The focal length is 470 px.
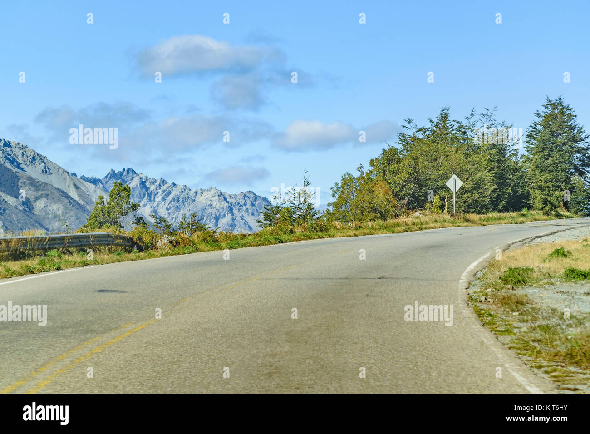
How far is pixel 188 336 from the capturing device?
20.5 ft

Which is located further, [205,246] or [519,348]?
[205,246]

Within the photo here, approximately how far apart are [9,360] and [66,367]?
83 cm

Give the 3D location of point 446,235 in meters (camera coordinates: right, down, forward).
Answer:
(7.85, 0.95, 24.17)

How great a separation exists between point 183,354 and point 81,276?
720 cm

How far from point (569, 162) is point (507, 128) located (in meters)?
16.9

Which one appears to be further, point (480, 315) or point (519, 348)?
point (480, 315)

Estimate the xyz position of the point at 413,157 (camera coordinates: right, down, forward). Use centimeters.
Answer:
(1614, -809, 6384)

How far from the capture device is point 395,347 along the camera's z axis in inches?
226

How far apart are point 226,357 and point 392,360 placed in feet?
6.16

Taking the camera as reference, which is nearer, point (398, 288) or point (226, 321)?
point (226, 321)

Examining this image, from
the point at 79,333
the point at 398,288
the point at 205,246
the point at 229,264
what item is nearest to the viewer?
the point at 79,333

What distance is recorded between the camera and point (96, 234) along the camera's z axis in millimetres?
15836

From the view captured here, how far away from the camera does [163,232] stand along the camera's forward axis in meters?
20.5

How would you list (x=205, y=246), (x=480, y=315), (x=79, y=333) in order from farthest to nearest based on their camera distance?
(x=205, y=246) > (x=480, y=315) > (x=79, y=333)

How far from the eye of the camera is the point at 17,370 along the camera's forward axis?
491cm

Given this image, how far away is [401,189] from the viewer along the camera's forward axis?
206 feet

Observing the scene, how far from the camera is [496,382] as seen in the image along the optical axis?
14.8ft

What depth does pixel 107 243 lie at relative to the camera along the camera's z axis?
53.5 feet

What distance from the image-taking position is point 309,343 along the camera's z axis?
587 cm

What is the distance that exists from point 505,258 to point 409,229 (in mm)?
18337

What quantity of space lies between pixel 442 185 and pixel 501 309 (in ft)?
181

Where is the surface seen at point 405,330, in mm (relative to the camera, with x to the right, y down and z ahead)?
(1554, 1599, 6605)
